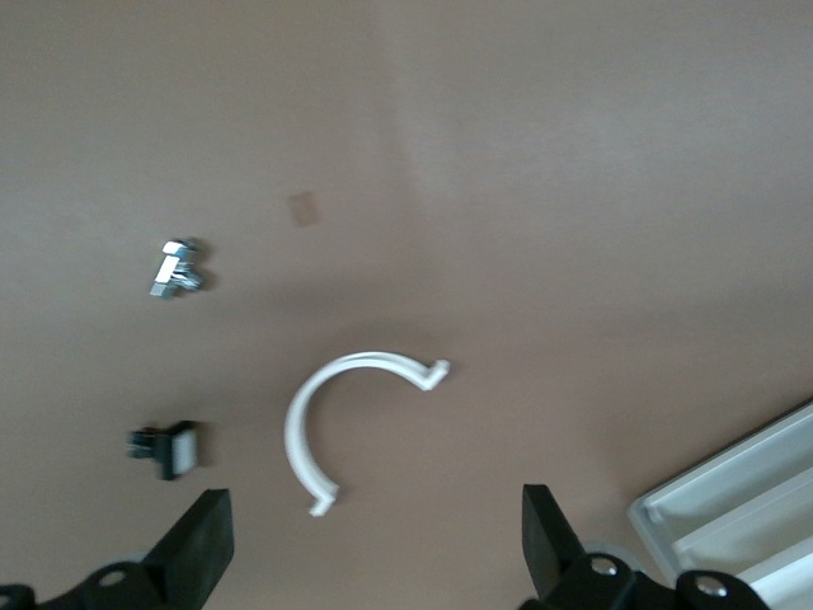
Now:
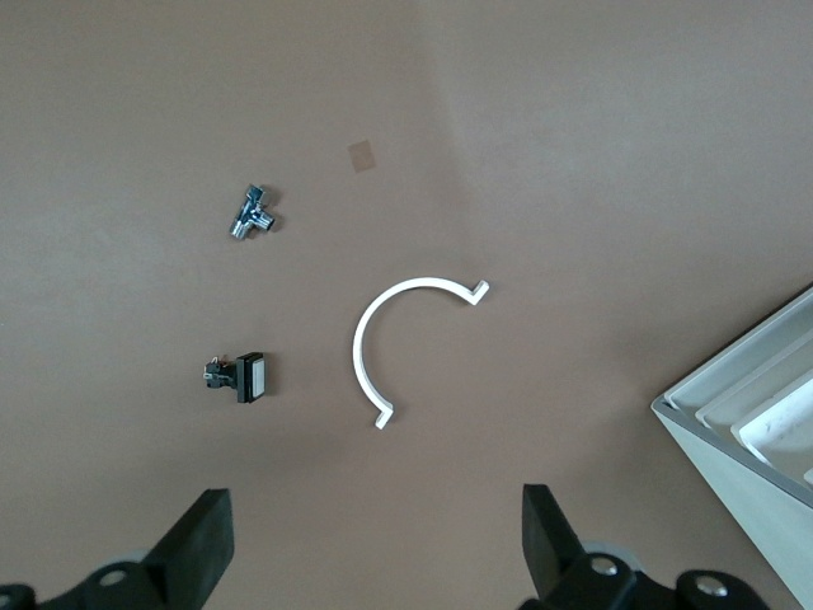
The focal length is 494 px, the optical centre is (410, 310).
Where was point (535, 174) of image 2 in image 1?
[510, 239]
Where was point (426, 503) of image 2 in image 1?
[370, 592]
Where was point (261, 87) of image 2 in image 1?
[188, 122]
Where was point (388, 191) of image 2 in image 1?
[334, 251]
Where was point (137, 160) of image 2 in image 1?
[49, 203]
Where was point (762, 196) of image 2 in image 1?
[788, 276]
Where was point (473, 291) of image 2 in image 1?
[430, 371]
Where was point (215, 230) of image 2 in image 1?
[138, 288]
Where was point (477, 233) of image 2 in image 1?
[437, 304]
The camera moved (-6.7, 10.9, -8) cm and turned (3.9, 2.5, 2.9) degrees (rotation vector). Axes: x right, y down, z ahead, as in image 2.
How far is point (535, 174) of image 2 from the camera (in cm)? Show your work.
Match in image 1: (510, 239)
Lens distortion: small
With the camera's turn undone = (510, 239) rotated by (-3.9, -2.5, -2.9) degrees = (484, 269)
Parallax in y = 269 - 174 = 95 px
Pixels from centre = 269 - 310 = -41 px
Depth = (focal length * move down - pixels from centre * move ahead) / parallax = (494 * 10.9 - (-41) * (-8)) / 95 = (5384.6 - 328) / 95 = 5056.6 / 95 = 53.2 cm
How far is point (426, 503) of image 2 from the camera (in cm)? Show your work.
Match in image 1: (370, 592)
Lens distortion: small
With the camera's turn undone = (370, 592) rotated by (-3.9, -2.5, -2.9) degrees = (362, 642)
Parallax in y = 642 - 503 = 139 px
Pixels from centre = 642 - 310 = 332 px
Depth = (focal length * move down - pixels from centre * move ahead) / parallax = (494 * 10.9 - 332 * (-8)) / 139 = (5384.6 - (-2656)) / 139 = 8040.6 / 139 = 57.8 cm
